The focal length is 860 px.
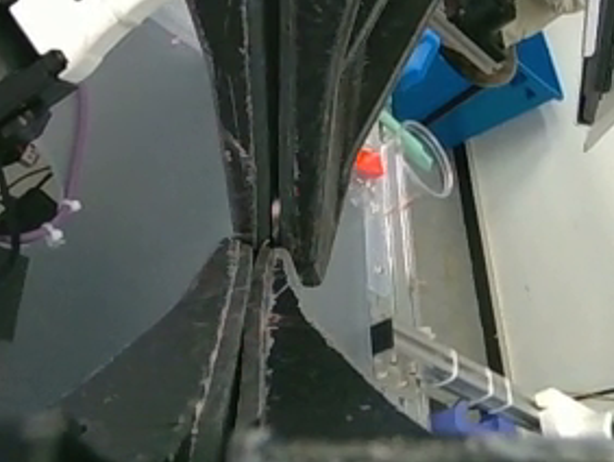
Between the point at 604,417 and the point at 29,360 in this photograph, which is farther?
the point at 604,417

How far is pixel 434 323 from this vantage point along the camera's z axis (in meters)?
2.486

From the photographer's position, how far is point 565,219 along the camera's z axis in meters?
2.630

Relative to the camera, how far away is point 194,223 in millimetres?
741

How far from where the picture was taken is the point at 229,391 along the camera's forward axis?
0.086 meters

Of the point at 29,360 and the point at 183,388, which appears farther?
the point at 29,360

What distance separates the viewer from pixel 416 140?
1023 millimetres

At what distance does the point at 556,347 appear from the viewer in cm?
250.6

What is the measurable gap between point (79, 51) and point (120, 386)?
0.416 metres

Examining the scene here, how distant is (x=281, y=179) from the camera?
14.9cm

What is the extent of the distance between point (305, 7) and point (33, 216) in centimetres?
51.1

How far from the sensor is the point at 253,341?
100 millimetres

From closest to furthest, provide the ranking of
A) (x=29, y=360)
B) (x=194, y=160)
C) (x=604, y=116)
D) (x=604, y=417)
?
(x=29, y=360), (x=604, y=116), (x=194, y=160), (x=604, y=417)

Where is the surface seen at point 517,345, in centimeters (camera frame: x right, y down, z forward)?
(62.6, 33.7, 261.2)

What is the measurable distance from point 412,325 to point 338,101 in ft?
2.501

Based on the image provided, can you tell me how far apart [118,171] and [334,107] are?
57.4cm

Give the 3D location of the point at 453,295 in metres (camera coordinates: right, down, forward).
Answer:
(0.445, 0.191, 2.643)

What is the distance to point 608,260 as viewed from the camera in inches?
97.39

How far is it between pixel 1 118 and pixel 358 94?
35.4 centimetres

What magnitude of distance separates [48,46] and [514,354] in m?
2.322

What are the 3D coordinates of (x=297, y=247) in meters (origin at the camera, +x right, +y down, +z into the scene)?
(-0.002, 0.003, 0.152)

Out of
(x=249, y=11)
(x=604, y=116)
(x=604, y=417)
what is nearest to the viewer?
(x=249, y=11)

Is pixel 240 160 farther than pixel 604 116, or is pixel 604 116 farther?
pixel 604 116
